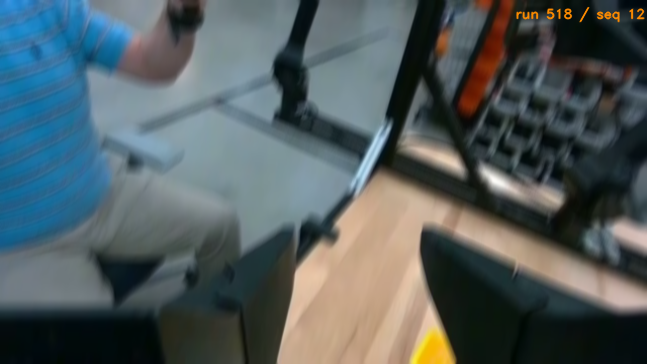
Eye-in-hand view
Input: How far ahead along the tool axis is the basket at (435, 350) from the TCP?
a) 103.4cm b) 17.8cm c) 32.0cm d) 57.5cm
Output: b)
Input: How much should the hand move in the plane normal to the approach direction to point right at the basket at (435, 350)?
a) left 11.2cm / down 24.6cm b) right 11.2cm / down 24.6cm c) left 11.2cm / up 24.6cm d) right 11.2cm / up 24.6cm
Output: b)
